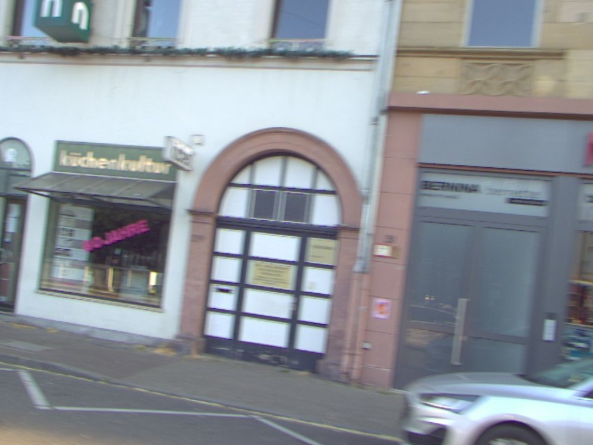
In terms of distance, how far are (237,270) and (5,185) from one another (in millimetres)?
5640

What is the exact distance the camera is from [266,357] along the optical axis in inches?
400

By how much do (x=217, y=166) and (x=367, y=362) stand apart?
13.8 ft

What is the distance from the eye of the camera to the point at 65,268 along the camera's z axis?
11429mm

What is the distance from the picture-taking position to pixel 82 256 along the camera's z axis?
455 inches

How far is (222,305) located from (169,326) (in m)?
1.04

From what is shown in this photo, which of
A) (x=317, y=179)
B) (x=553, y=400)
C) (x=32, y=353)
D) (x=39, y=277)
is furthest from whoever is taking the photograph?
(x=39, y=277)

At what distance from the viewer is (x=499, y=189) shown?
31.2ft

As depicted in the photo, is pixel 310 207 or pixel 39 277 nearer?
pixel 310 207

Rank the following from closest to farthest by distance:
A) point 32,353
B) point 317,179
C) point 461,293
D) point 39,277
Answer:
1. point 32,353
2. point 461,293
3. point 317,179
4. point 39,277

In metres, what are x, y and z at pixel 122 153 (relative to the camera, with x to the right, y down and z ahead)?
(-3.30, -1.24, 11.08)

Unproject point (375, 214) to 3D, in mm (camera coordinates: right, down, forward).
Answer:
(1268, -115, 9675)

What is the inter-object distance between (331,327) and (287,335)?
0.87 m

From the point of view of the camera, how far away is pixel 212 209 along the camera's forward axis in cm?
1051

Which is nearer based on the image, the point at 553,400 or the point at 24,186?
the point at 553,400

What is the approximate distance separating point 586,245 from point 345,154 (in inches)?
224

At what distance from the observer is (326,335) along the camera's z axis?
9.91 m

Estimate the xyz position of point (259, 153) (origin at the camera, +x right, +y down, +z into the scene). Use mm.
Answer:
(-666, -1150, 10453)

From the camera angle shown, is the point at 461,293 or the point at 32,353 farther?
the point at 461,293

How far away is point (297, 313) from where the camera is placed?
1012cm

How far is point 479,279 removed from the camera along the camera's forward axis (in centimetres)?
936

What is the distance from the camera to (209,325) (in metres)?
10.5

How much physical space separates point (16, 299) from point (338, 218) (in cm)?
646
